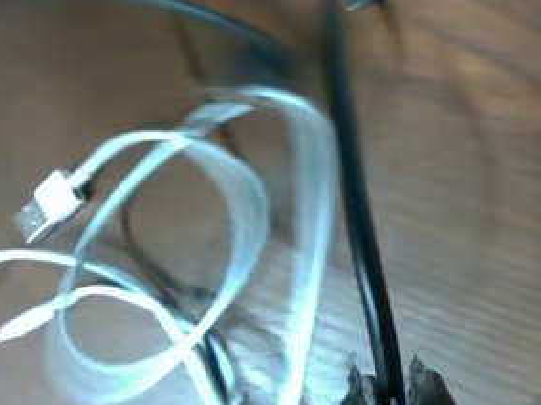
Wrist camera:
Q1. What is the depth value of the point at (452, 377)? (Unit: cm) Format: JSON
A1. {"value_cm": 18.2}

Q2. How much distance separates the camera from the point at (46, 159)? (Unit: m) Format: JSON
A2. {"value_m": 0.240}

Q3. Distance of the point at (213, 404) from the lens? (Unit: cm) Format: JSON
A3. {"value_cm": 21.0}

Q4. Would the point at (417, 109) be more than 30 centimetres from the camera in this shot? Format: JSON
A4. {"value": false}

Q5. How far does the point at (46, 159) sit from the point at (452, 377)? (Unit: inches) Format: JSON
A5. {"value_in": 6.3}

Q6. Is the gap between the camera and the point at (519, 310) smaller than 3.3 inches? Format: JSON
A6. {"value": false}

